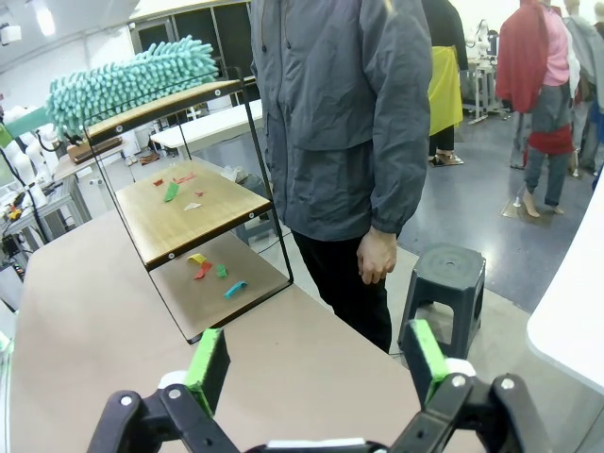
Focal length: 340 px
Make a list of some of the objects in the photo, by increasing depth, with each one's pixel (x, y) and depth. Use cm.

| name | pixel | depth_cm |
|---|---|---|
| white table | [565, 330] | 36.8 |
| green paper scrap | [173, 189] | 62.8 |
| gray plastic stool | [453, 276] | 112.6 |
| clothed mannequin | [534, 70] | 143.0 |
| white table | [206, 131] | 185.4 |
| white table | [65, 167] | 203.7 |
| clothed mannequin | [444, 23] | 216.1 |
| gray plastic stool | [255, 184] | 231.4 |

